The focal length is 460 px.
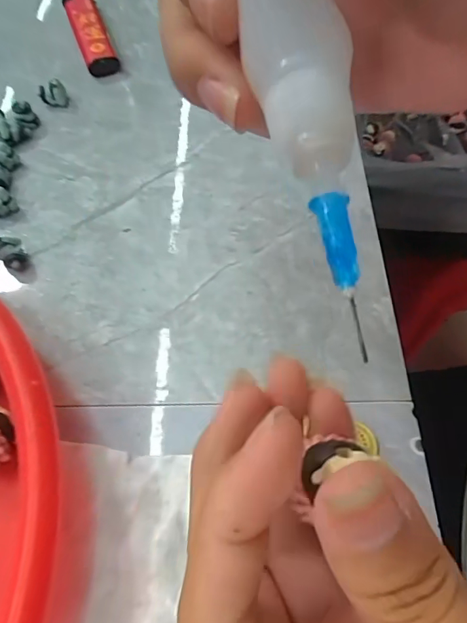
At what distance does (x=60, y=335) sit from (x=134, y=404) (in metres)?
0.043

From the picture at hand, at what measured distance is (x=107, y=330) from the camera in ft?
0.598

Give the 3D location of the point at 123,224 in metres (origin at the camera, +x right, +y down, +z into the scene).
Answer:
(-0.050, -0.040, 0.210)

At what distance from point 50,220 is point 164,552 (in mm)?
152

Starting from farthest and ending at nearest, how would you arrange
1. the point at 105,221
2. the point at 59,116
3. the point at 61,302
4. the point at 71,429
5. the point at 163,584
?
the point at 59,116 → the point at 105,221 → the point at 61,302 → the point at 71,429 → the point at 163,584

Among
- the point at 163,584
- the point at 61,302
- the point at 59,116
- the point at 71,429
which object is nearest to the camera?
the point at 163,584

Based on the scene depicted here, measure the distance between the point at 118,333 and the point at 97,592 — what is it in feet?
0.290

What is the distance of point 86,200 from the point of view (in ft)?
0.713

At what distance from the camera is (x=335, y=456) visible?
9.2cm

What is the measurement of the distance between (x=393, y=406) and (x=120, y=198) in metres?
0.151

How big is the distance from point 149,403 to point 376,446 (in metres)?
0.082

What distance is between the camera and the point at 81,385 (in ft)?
0.560

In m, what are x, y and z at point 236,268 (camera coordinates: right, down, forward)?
(0.001, -0.018, 0.196)

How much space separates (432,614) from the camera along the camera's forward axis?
2.95 inches

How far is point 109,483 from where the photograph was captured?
5.93 inches

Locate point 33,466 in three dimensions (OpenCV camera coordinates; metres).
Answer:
(-0.056, 0.044, 0.128)

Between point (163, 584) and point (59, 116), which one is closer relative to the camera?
point (163, 584)

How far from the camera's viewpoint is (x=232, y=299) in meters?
0.189

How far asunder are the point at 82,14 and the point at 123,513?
282mm

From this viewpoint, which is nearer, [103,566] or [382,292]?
[103,566]

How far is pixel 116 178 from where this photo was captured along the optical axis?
225 millimetres

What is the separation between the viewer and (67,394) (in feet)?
0.553

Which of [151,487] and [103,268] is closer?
[151,487]
